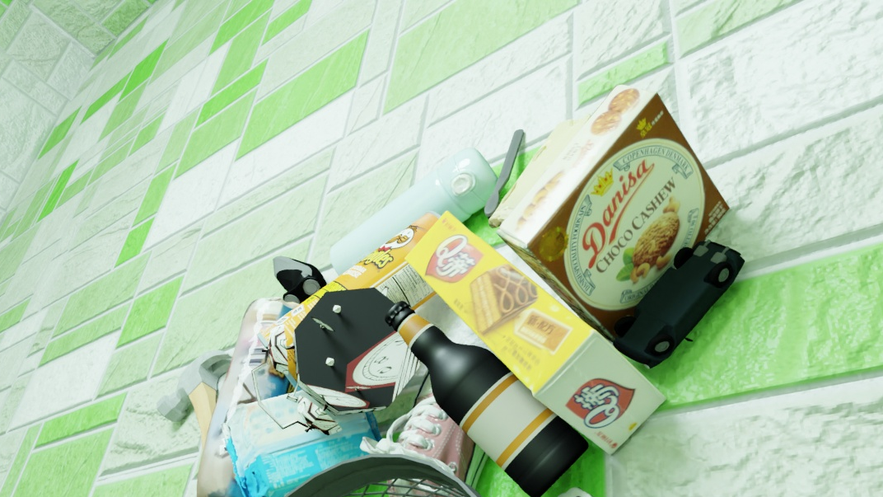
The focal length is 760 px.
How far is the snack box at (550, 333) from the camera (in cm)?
62.1
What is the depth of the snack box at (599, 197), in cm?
58.2
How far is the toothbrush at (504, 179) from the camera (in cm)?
79.1
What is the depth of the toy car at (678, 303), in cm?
57.2
